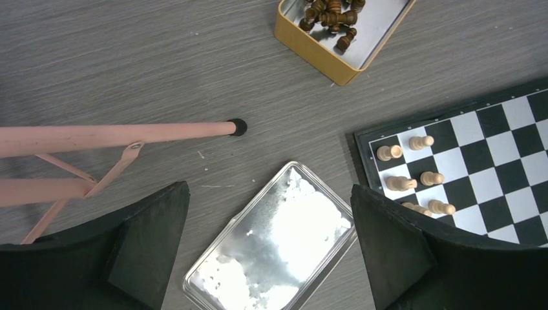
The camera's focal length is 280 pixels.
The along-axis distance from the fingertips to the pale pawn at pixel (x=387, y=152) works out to 11.6 centimeters.
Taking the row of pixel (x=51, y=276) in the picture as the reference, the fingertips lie above it.
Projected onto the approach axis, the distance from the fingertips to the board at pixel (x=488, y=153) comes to 13.4 centimeters.
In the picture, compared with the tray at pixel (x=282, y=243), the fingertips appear higher.
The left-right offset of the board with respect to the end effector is 26.3 centimeters to the right.
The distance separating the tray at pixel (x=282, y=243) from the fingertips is 19.4 centimeters.
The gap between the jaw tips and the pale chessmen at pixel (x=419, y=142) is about 23.4 centimeters.
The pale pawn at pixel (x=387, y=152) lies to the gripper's right.
